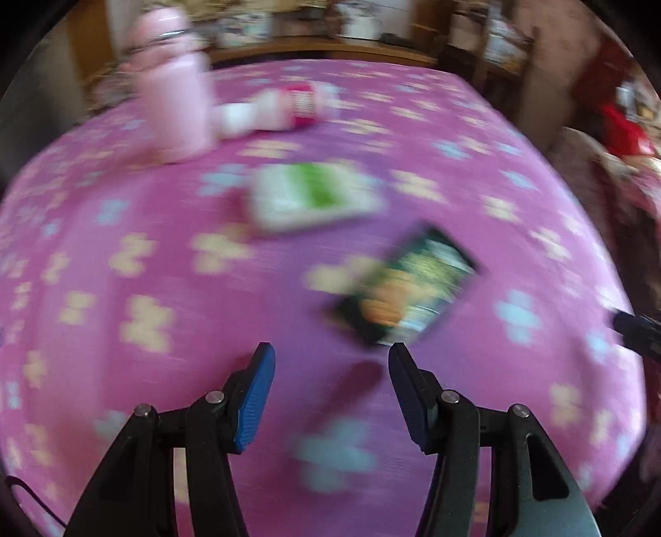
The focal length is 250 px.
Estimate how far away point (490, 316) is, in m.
0.143
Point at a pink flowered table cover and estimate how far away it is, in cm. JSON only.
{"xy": [141, 288], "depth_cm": 13.9}
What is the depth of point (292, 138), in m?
0.221
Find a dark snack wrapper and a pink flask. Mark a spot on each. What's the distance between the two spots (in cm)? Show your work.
Dark snack wrapper: pixel (405, 295), depth ≈ 14.5 cm
Pink flask: pixel (184, 112), depth ≈ 16.3 cm
Difference across the image ≈ 24.0 cm
Depth difference = 16.3 - 14.5 = 1.8 cm
Distance = sqrt(difference across the image^2 + depth difference^2) = sqrt(24.0^2 + 1.8^2) = 24.1 cm
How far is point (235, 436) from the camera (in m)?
0.063
